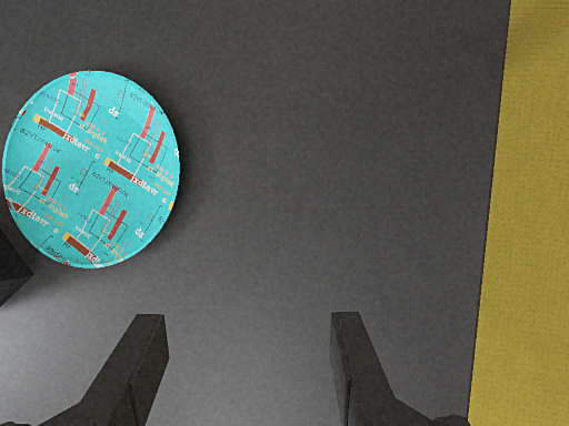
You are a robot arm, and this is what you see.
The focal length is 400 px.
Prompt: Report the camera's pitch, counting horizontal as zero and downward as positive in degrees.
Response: 80°.

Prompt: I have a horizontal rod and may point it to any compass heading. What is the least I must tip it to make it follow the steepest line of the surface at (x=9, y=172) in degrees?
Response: 37°.

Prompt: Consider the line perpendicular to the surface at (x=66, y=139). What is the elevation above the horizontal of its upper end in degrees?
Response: 90°.

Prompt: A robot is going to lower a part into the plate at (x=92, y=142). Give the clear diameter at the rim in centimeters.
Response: 14.4 cm.

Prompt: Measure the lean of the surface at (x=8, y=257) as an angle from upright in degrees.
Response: 0°.

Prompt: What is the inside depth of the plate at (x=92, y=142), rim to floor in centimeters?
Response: 1.0 cm.

